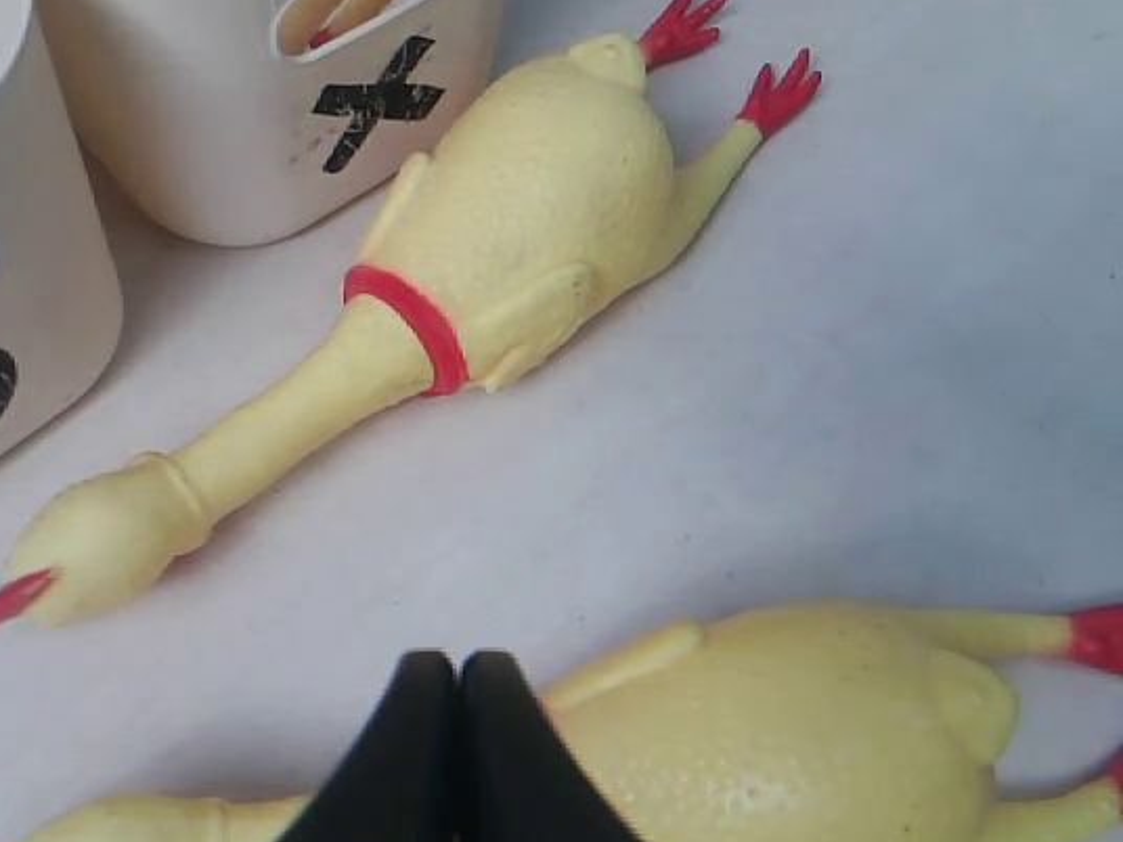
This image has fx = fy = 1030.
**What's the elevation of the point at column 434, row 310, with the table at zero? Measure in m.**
It's 0.052 meters up.

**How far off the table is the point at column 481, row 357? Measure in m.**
Its height is 0.038 meters.

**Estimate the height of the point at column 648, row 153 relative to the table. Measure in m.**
Its height is 0.062 meters.

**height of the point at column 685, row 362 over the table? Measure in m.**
Its height is 0.000 meters.

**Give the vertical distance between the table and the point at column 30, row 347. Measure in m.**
It's 0.052 meters up.

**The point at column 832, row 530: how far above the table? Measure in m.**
Its height is 0.000 meters.

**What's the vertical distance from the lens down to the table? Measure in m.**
It's 0.329 meters up.

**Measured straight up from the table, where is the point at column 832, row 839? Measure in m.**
Its height is 0.063 meters.

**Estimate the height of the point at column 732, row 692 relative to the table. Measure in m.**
Its height is 0.065 meters.

